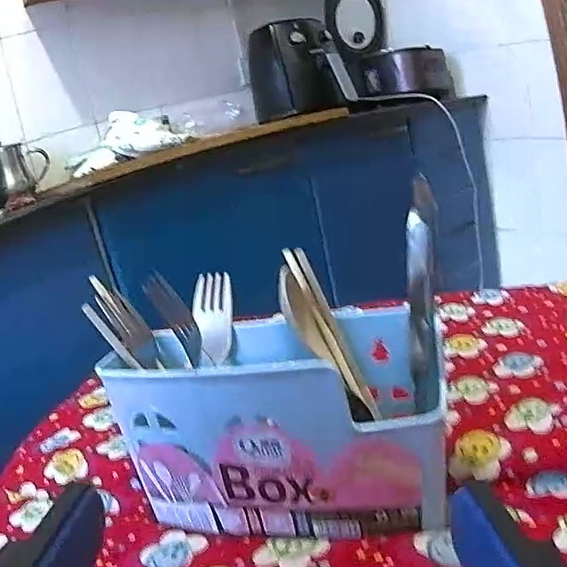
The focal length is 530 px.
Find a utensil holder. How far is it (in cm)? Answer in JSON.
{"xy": [252, 447], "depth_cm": 26.9}
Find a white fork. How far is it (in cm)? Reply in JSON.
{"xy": [213, 312], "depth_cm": 31.9}
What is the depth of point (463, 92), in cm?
143.7
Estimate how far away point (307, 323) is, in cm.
28.5
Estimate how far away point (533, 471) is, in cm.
28.9
